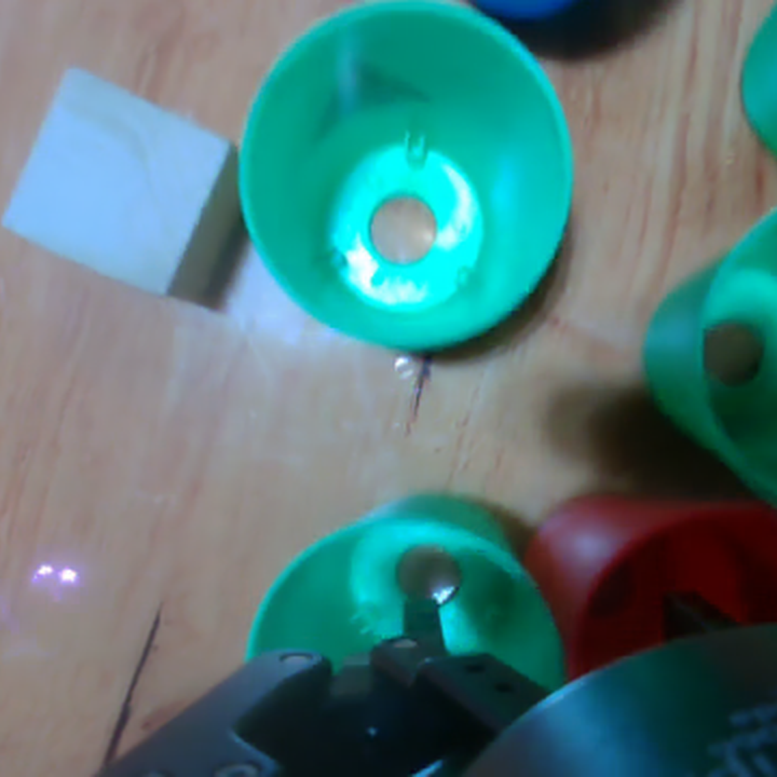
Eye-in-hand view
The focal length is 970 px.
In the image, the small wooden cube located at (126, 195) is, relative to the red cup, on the left.
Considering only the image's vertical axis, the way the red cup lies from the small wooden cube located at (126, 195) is down.
